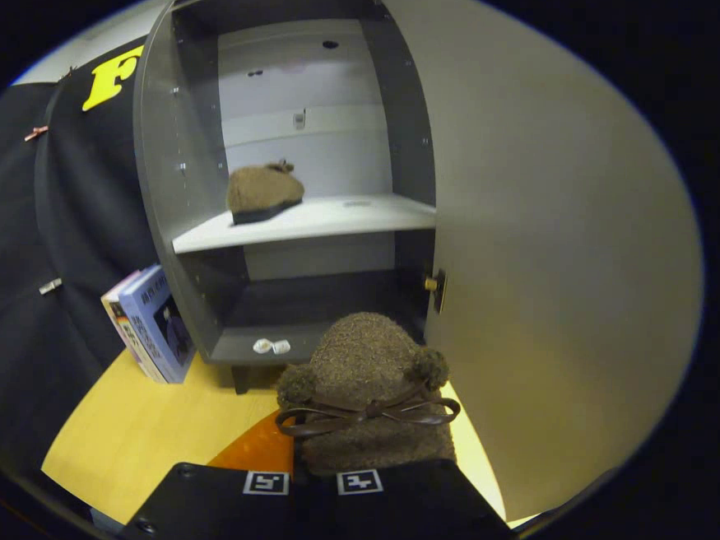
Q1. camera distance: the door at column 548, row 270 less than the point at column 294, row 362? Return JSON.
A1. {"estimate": true}

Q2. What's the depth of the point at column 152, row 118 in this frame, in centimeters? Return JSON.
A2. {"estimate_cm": 20.3}

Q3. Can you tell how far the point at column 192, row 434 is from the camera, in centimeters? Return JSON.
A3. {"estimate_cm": 29.2}

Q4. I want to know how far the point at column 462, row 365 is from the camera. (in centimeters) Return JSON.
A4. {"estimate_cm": 27.5}

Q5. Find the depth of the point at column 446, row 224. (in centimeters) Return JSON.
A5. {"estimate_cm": 29.5}

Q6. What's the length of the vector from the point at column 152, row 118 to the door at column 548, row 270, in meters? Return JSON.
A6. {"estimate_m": 0.430}

